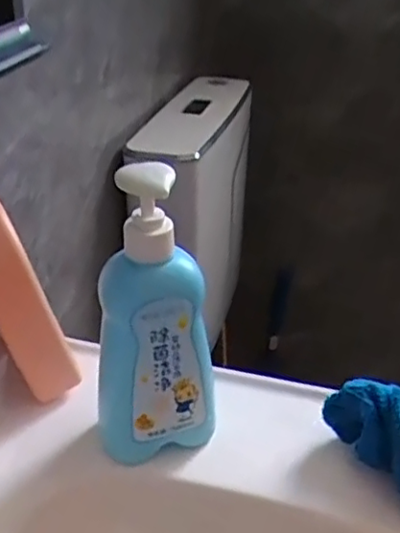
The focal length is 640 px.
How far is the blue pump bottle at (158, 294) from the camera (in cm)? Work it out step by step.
Endpoints: (152, 162), (150, 458)
Physical size ≈ 19.3 cm
Apparent size = √((152 − 150)² + (458 − 162)²) = 296 px
Distance = focal length × physical size / apparent size = 640 × 19.3 / 296 = 41.7 cm
